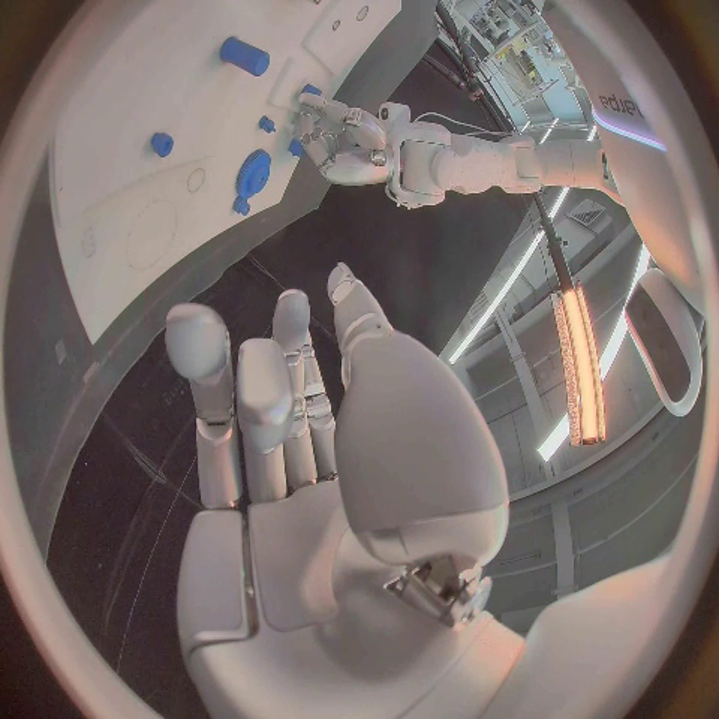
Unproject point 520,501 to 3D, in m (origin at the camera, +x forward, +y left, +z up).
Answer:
(1.262, -1.502, -1.022)

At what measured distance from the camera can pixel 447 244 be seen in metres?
1.070

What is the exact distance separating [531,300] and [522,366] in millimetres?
1441

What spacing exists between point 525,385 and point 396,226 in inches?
81.13

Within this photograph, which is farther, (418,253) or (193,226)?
(418,253)

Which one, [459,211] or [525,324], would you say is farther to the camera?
[525,324]

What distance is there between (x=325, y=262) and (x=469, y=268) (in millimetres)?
922

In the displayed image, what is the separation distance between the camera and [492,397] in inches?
86.39

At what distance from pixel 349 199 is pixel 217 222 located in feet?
2.803

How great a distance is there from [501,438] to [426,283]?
6.832 feet

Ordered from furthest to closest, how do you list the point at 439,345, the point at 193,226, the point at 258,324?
the point at 439,345 > the point at 258,324 > the point at 193,226

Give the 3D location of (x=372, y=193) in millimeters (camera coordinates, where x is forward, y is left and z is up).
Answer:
(912, -101, 684)

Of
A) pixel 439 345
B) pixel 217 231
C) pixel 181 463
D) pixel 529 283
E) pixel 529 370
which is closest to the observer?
pixel 217 231

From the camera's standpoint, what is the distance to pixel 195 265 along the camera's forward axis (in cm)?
23.4

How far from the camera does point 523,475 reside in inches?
75.25

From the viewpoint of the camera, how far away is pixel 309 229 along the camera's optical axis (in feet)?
3.061

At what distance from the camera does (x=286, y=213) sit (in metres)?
0.475

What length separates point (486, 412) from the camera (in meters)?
2.203

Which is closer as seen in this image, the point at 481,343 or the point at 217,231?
the point at 217,231

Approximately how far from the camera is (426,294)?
1.181 meters

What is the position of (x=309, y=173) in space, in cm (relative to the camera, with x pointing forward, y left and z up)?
(41.2, 10.7, 36.8)

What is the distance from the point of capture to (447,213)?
0.995m

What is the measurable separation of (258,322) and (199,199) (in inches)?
30.03
